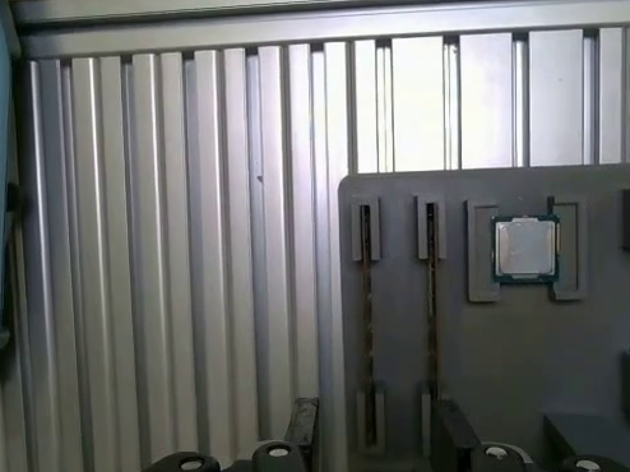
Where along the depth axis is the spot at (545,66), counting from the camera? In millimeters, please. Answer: ~285 millimetres
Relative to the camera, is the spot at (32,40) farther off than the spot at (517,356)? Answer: yes
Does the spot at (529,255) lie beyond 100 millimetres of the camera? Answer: yes
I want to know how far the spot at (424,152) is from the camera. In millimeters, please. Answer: ~295 millimetres
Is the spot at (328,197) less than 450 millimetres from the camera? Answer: yes
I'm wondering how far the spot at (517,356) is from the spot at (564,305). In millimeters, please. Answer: ~40 millimetres
